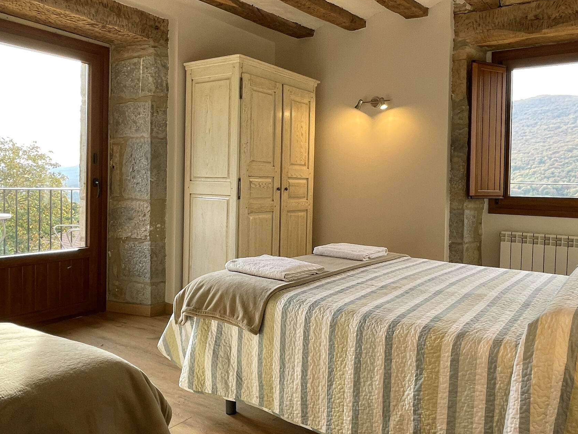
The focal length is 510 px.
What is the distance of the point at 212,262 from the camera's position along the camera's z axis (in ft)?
12.8

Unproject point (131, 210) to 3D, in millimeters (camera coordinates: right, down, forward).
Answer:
(-1225, -53, 3977)

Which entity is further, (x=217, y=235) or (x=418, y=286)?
(x=217, y=235)

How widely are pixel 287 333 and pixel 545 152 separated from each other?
9.93ft

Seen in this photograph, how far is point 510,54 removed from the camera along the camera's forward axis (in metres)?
4.04

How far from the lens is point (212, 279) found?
2350 millimetres

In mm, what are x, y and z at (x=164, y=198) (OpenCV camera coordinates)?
(-971, -152, 3997)

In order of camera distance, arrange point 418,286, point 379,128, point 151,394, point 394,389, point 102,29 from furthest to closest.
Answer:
1. point 379,128
2. point 102,29
3. point 418,286
4. point 394,389
5. point 151,394

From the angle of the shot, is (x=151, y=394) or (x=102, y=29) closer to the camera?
(x=151, y=394)

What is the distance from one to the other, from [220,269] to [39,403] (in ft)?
8.98

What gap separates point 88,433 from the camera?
3.77ft

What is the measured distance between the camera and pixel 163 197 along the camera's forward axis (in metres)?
3.98

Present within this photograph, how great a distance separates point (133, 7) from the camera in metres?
3.67

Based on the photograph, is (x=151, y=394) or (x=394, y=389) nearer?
(x=151, y=394)

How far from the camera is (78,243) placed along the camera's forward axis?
13.2ft

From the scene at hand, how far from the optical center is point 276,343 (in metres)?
2.07

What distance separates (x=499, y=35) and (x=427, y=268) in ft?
6.82

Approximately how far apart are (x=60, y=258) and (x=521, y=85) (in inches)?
153

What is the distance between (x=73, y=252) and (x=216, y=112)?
1.53 meters

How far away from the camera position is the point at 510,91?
4124mm

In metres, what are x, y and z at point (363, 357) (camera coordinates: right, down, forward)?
(0.27, 0.51, 1.86)

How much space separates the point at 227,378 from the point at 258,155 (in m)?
2.07

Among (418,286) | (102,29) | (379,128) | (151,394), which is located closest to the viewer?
(151,394)
